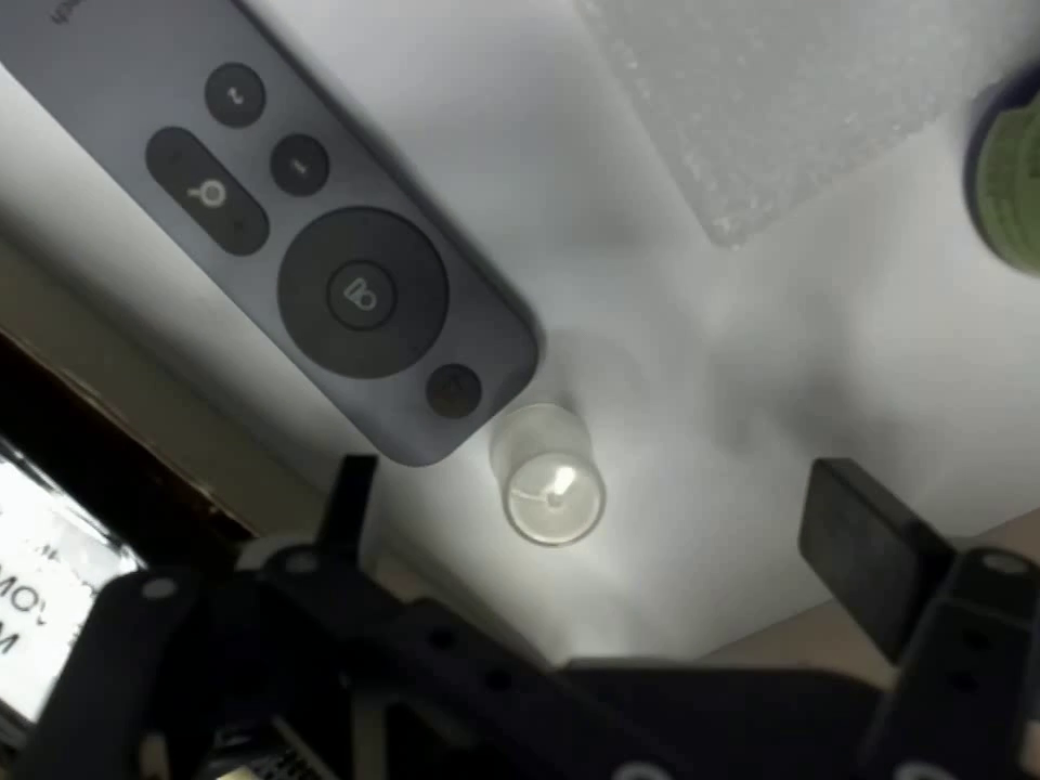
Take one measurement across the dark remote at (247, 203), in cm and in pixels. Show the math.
Actual size ≈ 4.6 cm
Edges: (192, 257), (341, 113)
Apparent size = √((341 − 192)² + (257 − 113)²) = 207 px
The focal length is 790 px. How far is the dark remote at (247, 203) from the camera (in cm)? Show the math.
Distance = focal length × actual size / apparent size = 790 × 4.6 / 207 = 17.6 cm
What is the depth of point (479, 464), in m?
0.195
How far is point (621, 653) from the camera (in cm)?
20.9
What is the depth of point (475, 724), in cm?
7.9
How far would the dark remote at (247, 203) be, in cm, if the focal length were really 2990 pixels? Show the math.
Distance = focal length × actual size / apparent size = 2990 × 4.6 / 207 = 66.4 cm
